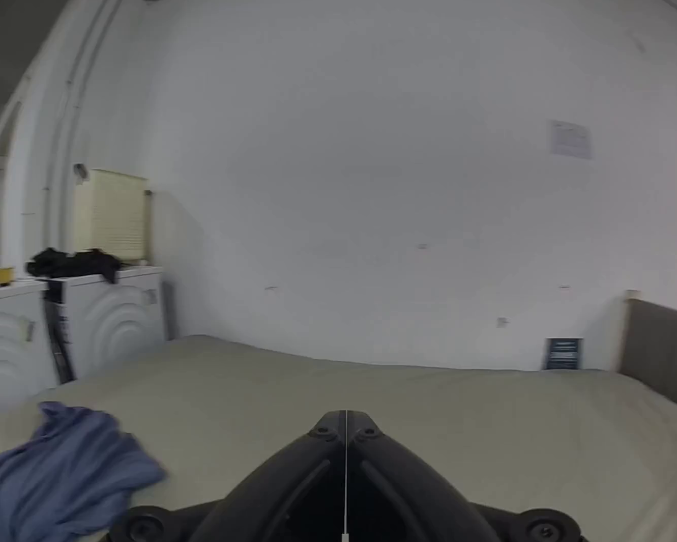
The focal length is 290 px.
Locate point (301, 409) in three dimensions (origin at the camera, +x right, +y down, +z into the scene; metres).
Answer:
(-0.102, 0.373, 0.722)

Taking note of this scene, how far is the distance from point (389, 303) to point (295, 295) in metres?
0.403

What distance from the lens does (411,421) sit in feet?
2.157

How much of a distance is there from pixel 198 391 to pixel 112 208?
1.051m

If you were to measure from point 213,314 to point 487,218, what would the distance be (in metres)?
1.323

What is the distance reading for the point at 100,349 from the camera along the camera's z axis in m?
0.906

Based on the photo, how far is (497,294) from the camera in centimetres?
101.7

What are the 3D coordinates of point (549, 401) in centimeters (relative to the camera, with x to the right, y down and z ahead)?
(64.4, 39.2, 66.8)

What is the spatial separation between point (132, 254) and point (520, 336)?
1.890 meters

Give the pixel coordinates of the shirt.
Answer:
(68,473)

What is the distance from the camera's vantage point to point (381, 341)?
114.4cm

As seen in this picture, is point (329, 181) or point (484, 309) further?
point (329, 181)

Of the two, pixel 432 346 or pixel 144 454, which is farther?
pixel 432 346

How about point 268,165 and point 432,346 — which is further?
point 268,165

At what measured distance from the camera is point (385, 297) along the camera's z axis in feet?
3.714

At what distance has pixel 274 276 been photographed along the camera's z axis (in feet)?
4.124

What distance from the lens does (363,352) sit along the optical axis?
1165 mm

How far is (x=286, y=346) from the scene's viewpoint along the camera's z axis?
1.261 m
